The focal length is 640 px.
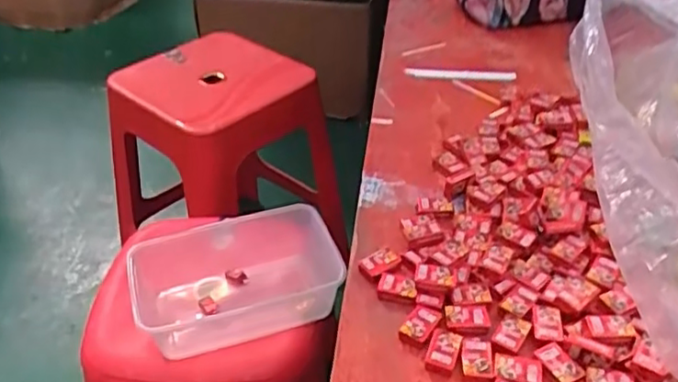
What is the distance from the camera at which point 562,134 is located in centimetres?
51.6

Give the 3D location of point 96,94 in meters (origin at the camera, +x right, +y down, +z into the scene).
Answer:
(-0.555, -0.221, 1.472)

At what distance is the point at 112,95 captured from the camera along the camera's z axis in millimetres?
1040

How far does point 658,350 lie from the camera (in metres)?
0.358

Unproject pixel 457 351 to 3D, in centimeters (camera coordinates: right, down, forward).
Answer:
(6.9, 9.2, 37.2)

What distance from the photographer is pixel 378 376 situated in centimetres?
36.7

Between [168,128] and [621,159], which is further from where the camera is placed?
[168,128]

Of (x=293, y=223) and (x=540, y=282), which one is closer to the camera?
(x=540, y=282)

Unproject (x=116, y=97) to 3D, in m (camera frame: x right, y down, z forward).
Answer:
(-0.355, -0.149, 1.026)

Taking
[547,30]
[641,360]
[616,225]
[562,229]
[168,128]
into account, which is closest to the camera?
[641,360]

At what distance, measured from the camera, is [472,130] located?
543 millimetres

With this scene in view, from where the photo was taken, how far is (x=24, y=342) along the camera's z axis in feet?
3.960

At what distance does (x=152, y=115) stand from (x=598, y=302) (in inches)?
29.50

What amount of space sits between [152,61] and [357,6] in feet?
2.294

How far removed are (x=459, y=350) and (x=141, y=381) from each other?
18.56 inches

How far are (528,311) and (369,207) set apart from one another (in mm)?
144

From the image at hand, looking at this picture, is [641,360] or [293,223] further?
[293,223]

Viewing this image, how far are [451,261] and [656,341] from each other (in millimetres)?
125

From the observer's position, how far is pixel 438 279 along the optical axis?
40.4 centimetres

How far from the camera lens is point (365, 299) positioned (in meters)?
0.409

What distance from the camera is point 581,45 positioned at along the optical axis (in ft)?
1.420

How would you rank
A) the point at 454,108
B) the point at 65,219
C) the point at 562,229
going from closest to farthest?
the point at 562,229, the point at 454,108, the point at 65,219

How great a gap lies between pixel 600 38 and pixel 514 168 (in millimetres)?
117
